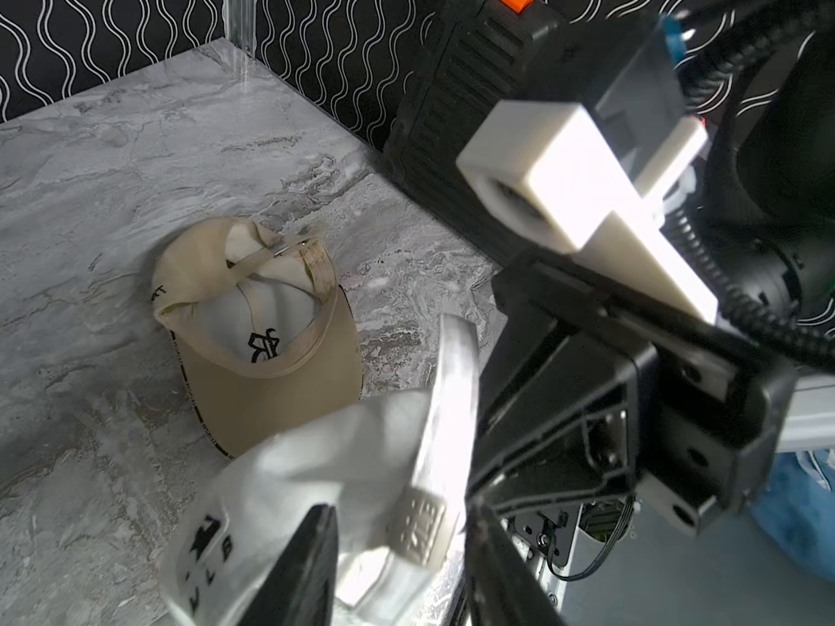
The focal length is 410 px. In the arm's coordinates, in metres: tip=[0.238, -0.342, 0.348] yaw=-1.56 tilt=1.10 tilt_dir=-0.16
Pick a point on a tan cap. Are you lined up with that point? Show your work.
Tan cap: at (252, 310)
Spot straight below the gripper: (280, 579)
Gap right in the picture ≈ -0.071 m
Gap up in the picture ≈ 0.236 m
Picture right, in the arm's axes = (cos(yaw), sin(yaw)) = (cos(-1.56), sin(-1.56)) = (0.011, -1.000)
Picture up, in the arm's axes = (-sin(yaw), cos(yaw)) = (1.000, 0.011)
Move = gap right * picture right + gap up * picture up = -0.071 * (0.011, -1.000) + 0.236 * (1.000, 0.011) = (0.235, 0.074) m
Goal = tip + move = (0.238, -0.342) + (0.235, 0.074) = (0.473, -0.268) m
Distance to move = sqrt(0.235^2 + 0.074^2) = 0.246 m
Lined up (within 0.02 m)? 0.246 >= 0.02, so no
